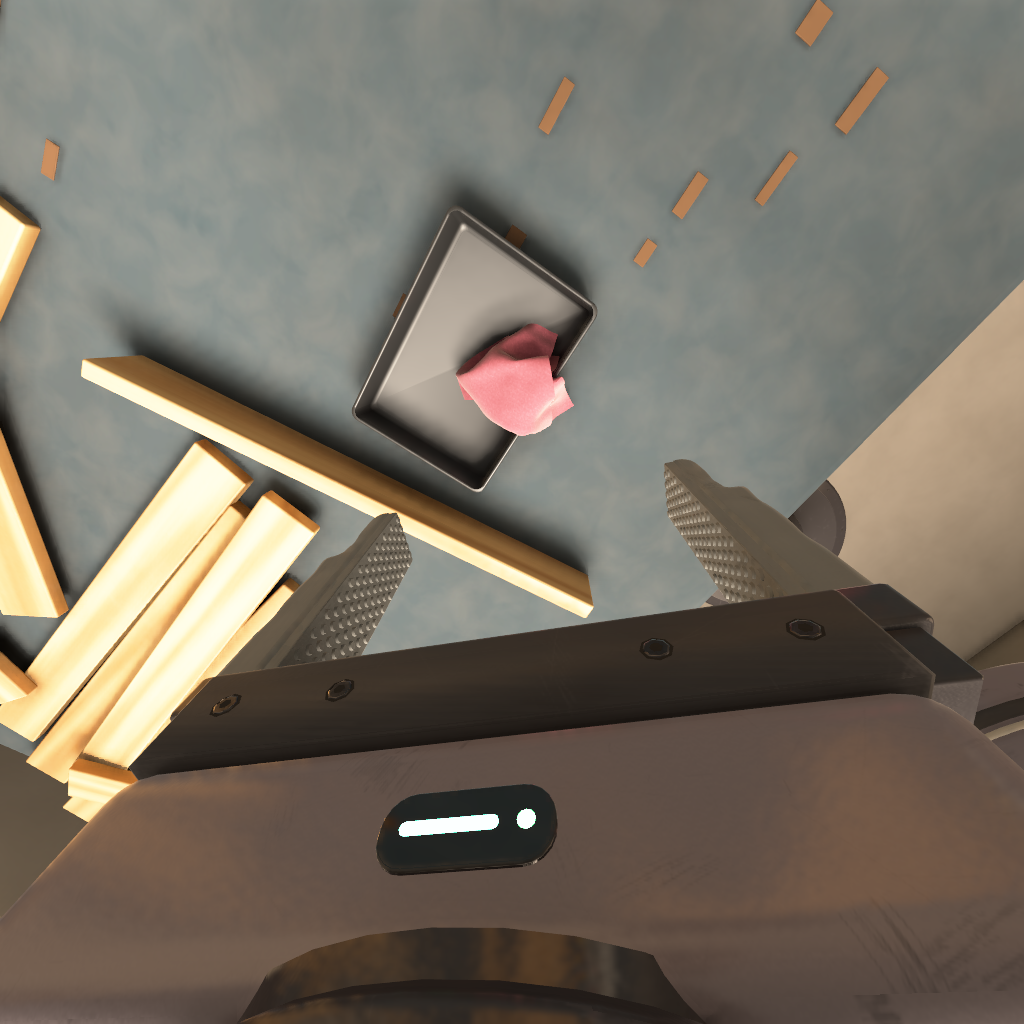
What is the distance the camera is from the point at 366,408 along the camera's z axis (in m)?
0.487

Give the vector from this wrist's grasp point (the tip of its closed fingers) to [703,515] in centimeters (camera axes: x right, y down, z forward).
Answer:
(5.0, 0.0, -5.2)

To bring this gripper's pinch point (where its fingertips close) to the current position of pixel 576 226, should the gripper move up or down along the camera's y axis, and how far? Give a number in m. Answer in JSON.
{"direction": "up", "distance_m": 0.276}

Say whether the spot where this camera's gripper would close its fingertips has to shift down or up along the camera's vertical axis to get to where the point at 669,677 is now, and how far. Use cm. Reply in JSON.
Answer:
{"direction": "down", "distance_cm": 2.1}

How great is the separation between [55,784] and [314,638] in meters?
1.883

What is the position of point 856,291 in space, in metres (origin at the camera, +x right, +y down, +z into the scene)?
(0.335, -0.215, 0.431)

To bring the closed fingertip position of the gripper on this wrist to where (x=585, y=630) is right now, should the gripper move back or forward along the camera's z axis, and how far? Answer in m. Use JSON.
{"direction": "back", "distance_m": 0.113}

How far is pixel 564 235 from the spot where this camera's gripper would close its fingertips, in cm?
36.6

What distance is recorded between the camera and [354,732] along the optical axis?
0.063m

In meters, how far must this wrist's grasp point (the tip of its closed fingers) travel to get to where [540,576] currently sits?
0.325

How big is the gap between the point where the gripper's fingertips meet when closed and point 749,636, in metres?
0.126

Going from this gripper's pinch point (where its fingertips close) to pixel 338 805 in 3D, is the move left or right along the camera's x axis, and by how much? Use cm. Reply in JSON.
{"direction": "left", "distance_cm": 2.8}

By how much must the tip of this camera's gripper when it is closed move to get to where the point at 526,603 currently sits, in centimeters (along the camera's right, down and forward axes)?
(1.1, 12.1, 40.5)

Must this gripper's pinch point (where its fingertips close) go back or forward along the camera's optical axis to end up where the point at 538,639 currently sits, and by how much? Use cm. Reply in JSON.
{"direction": "back", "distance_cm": 11.2}

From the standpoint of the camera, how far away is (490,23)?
37.5cm

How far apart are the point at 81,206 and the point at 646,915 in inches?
27.36

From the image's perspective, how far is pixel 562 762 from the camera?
5.1 centimetres

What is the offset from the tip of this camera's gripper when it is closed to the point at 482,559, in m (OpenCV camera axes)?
(-0.040, 0.051, 0.302)

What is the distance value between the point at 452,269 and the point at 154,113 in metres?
0.305

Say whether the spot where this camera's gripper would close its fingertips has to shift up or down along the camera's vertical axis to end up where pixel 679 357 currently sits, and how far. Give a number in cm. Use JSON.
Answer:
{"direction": "up", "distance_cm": 16.3}
